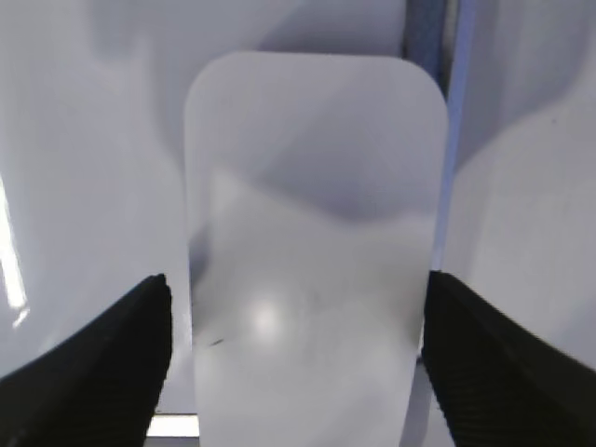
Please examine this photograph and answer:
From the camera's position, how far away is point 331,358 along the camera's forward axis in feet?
0.408

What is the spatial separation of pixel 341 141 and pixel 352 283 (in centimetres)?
3.6

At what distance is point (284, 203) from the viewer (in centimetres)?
11.0

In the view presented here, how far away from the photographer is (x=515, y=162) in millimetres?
149

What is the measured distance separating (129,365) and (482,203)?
11.8 cm

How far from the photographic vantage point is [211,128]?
0.351 ft

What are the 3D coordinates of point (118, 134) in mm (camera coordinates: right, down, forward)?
(-54, -21, 137)

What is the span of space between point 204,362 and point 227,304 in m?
0.020

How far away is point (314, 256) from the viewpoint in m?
0.114

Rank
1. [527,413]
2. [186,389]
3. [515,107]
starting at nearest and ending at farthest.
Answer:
1. [527,413]
2. [515,107]
3. [186,389]

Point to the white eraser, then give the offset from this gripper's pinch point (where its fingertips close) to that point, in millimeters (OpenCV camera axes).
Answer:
(313,215), offset (4, -23, -10)

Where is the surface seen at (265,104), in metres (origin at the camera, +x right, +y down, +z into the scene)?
(-0.008, -0.024, 0.106)

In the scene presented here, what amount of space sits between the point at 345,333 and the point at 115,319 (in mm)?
58

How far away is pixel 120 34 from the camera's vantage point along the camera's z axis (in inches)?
4.99

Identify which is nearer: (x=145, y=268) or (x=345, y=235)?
(x=345, y=235)

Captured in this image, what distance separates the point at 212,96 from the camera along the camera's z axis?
0.347 ft

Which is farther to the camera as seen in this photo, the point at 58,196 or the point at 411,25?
the point at 58,196

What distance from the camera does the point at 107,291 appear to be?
0.513 feet
